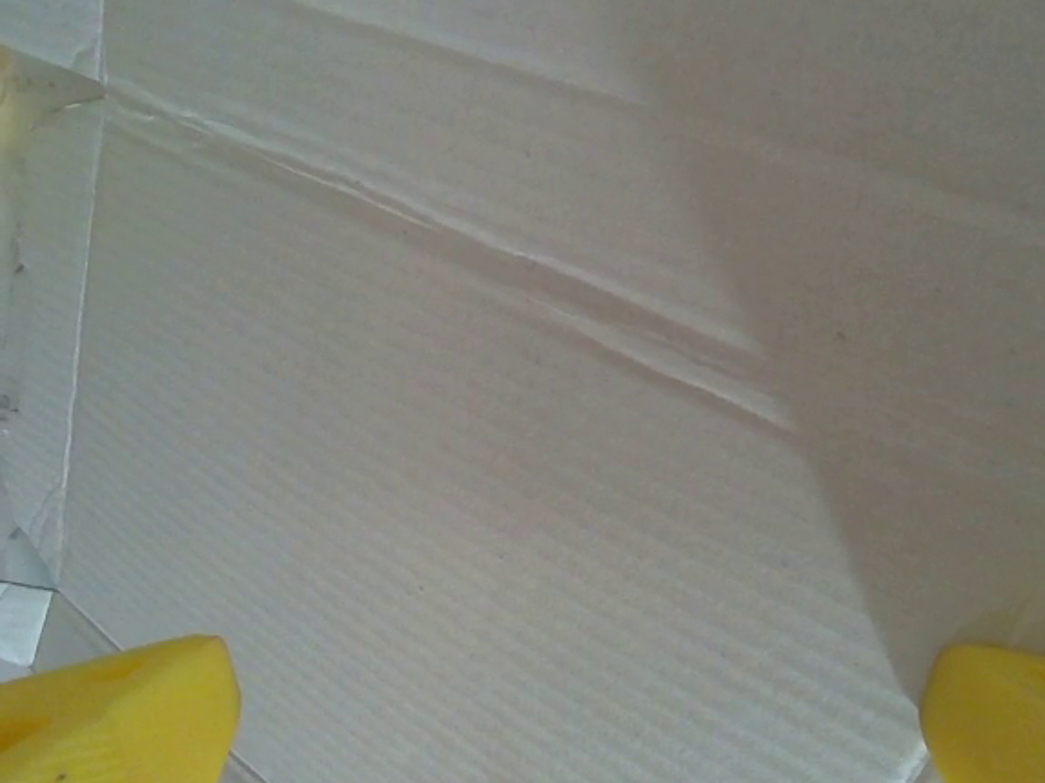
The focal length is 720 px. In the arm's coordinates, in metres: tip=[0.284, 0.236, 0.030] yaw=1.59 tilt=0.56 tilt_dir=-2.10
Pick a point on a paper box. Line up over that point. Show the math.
Paper box: at (547, 501)
Where the gripper would land: (648, 615)
Offset right in the picture ~ -0.018 m
Offset up in the picture ~ 0.016 m
Picture right, in the arm's axes = (cos(yaw), sin(yaw)) = (cos(1.59), sin(1.59)) = (-0.019, 1.000)
Picture up, in the arm's axes = (-sin(yaw), cos(yaw)) = (-1.000, -0.019)
Move = offset right * picture right + offset up * picture up = -0.018 * (-0.019, 1.000) + 0.016 * (-1.000, -0.019) = (-0.016, -0.018) m
Target = tip + move = (0.284, 0.236) + (-0.016, -0.018) = (0.268, 0.218) m
Length of the move = sqrt((-0.016)**2 + (-0.018)**2) = 0.024 m
Lined up already (within 0.02 m)? 0.024 >= 0.02, so no
